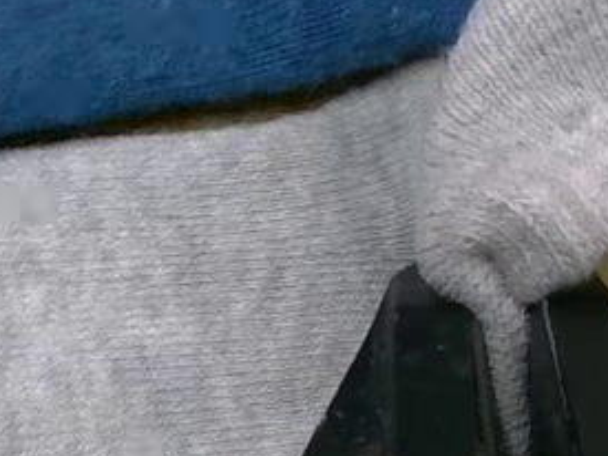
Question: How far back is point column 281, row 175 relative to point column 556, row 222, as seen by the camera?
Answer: 3.7cm

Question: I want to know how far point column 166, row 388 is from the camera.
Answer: 10.1cm

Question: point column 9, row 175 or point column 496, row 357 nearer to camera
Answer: point column 496, row 357

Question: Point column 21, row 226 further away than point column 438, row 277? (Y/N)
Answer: Y

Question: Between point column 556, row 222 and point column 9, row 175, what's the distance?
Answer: 7.2cm

